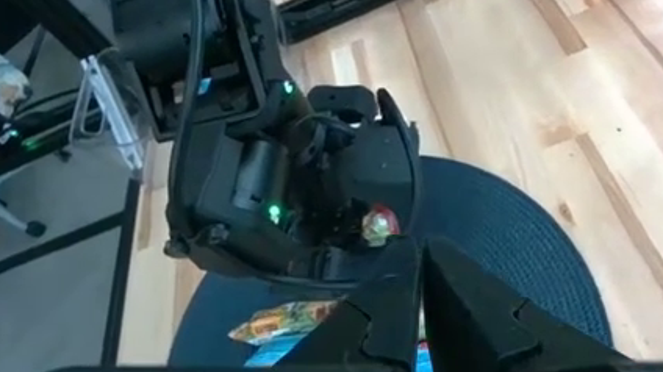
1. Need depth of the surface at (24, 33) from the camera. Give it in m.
about 3.21 m
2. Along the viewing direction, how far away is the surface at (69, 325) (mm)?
about 1780 mm
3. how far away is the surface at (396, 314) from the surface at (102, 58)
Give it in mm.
about 685 mm
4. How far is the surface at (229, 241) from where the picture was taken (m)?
about 0.26 m
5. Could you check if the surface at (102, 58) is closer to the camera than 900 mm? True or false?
true
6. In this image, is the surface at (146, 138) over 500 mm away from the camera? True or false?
true
